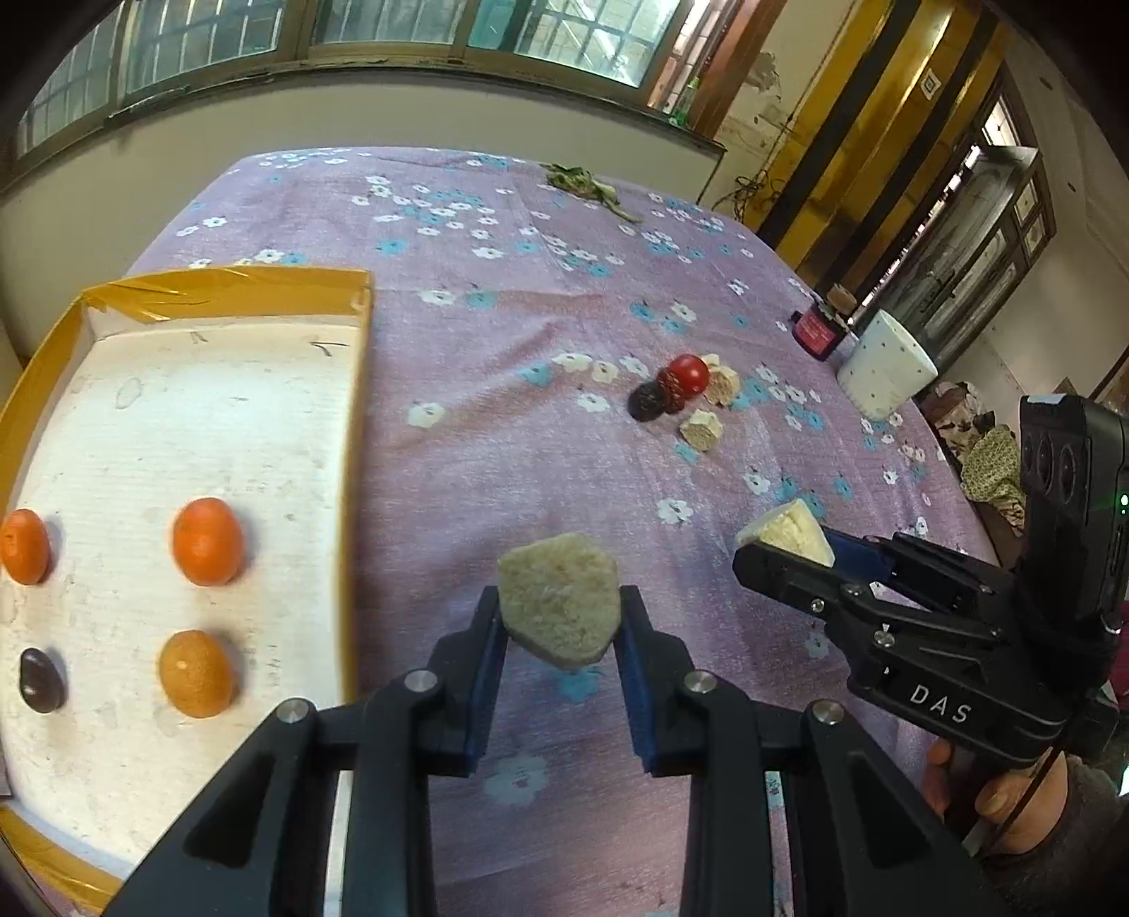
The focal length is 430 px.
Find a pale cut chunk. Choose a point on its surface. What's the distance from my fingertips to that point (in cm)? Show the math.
Where the fingertips would meet: pixel (556, 599), depth ≈ 13.1 cm
Pale cut chunk: pixel (559, 598), depth ≈ 9.9 cm
Ahead = object depth - fingertip depth = 9.9 - 13.1 = -3.2 cm
Right of the fingertips ≈ 0.1 cm
Down from the fingertips ≈ -0.9 cm
Total distance = √(ahead² + right² + down²) = √((-3.2)² + 0.1² + (-0.9)²) = 3.3 cm
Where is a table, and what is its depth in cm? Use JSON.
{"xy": [494, 297], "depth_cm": 29.1}
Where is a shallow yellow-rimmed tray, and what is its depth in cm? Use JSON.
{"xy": [348, 434], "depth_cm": 15.2}
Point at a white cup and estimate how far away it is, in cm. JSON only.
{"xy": [888, 367], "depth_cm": 35.3}
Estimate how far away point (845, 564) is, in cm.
15.5
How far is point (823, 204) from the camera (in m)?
1.02
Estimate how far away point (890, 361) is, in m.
0.35
